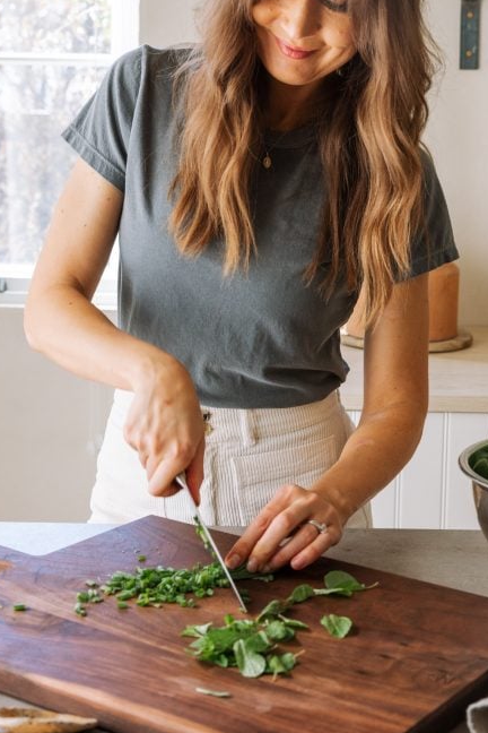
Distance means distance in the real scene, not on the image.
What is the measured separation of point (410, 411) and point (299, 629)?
0.50 metres

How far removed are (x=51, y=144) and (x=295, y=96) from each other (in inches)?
60.4

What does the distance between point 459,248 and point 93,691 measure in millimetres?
2242

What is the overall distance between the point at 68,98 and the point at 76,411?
2.51 feet

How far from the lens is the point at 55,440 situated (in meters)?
3.05

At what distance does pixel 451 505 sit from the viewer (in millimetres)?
2511

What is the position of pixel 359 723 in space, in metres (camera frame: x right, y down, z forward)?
(0.09, 0.28, 1.00)

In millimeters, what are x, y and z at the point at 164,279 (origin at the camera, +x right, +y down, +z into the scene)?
(-102, -111, 1605)

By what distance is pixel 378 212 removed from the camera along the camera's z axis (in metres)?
1.57

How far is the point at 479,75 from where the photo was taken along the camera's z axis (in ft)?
9.87

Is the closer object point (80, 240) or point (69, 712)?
point (69, 712)

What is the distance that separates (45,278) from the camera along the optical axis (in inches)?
62.5

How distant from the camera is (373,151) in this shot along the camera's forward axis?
61.8 inches

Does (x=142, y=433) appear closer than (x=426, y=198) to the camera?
Yes

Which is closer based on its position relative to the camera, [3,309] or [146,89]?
[146,89]

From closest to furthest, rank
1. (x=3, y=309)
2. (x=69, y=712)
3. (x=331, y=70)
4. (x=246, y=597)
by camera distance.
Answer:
(x=69, y=712) → (x=246, y=597) → (x=331, y=70) → (x=3, y=309)

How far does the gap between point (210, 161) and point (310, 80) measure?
6.2 inches

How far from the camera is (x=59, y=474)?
10.1 ft

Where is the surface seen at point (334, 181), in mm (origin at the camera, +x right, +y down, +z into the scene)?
(117, -237, 1607)

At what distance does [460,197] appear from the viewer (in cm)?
306

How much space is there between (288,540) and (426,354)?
0.43 metres

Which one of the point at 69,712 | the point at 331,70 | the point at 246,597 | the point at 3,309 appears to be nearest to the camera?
the point at 69,712

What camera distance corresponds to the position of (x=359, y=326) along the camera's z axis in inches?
64.6
